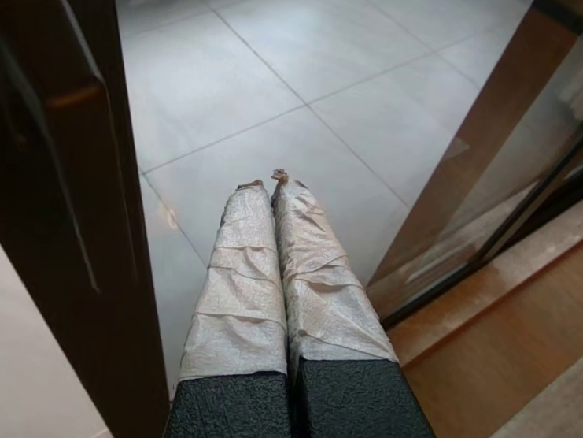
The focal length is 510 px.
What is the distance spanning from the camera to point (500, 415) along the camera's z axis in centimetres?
123.9

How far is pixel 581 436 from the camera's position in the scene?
1236mm

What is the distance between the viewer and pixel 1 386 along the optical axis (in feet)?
3.58

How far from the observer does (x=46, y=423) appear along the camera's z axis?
3.518ft

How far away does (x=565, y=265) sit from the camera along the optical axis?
1515mm

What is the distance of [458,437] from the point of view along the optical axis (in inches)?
47.11

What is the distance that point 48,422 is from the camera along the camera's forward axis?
3.527ft

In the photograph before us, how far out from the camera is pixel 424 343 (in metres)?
1.32

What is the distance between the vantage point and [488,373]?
1.30 metres
